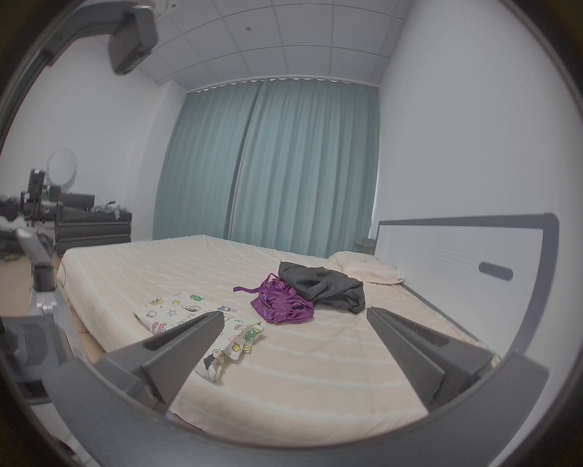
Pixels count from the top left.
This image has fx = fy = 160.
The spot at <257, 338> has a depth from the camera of 36.9 cm.
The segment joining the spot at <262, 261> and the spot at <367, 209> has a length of 139.7 cm.
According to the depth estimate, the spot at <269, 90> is 183.9 cm from the camera.
